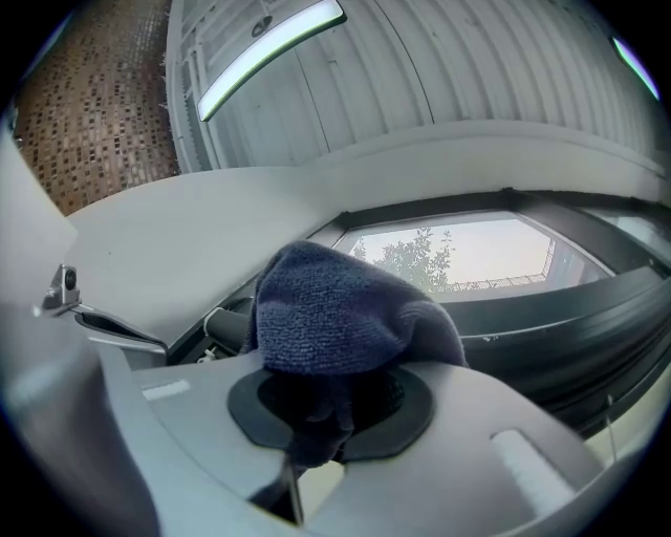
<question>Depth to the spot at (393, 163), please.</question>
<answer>71.6 centimetres</answer>
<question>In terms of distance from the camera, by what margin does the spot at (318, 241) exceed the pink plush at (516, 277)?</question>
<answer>No pink plush in view</answer>
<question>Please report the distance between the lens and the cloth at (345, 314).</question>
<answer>6.6 centimetres</answer>
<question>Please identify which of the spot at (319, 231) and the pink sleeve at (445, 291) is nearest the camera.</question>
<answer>No pink sleeve in view</answer>
